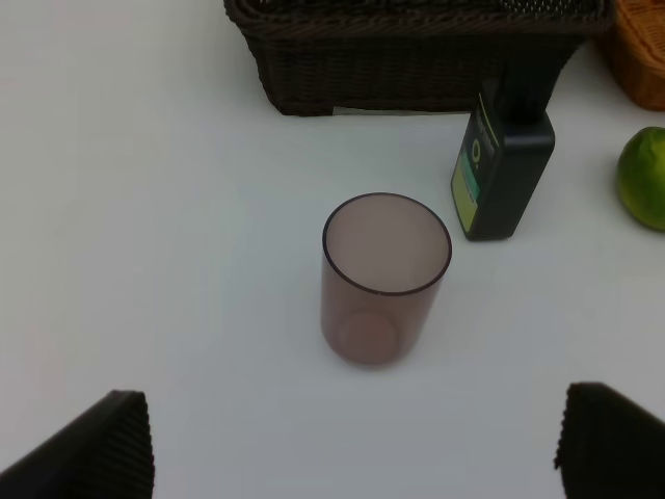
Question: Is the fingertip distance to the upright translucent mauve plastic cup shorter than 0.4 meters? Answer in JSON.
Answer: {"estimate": true}

